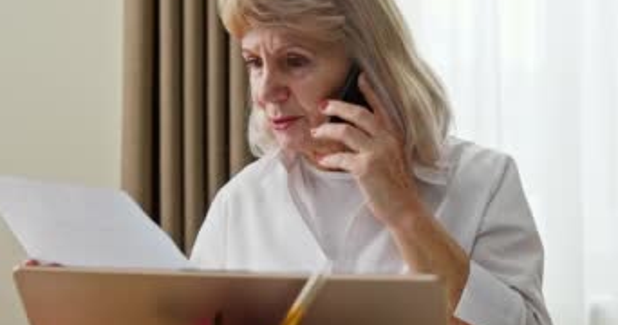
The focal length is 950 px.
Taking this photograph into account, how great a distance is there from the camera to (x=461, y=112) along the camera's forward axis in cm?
201

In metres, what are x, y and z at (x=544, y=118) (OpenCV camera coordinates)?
(0.47, -0.09, 1.93)

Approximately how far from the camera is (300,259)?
4.60 feet

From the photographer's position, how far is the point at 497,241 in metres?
1.33

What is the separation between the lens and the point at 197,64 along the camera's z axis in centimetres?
226

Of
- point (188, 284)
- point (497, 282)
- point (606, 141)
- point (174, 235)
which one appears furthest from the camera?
point (174, 235)

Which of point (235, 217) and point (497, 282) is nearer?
point (497, 282)

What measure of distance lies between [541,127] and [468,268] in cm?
85

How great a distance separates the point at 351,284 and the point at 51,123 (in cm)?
199

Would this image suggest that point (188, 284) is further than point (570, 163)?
No

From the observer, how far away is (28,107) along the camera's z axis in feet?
8.14

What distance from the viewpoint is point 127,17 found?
2.29 m

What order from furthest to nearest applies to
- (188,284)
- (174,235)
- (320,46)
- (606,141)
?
1. (174,235)
2. (606,141)
3. (320,46)
4. (188,284)

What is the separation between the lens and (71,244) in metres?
0.76

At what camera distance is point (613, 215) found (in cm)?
188

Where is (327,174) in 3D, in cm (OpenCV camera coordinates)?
(3, 2, 147)

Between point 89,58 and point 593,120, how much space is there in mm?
1269

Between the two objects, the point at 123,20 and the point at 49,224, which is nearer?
the point at 49,224

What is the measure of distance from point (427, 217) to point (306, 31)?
0.34 meters

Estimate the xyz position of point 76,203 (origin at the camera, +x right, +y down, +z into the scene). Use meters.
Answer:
(-0.20, 0.04, 0.82)

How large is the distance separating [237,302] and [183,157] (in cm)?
165

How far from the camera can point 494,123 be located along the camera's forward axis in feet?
6.46

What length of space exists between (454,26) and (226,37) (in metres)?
0.54
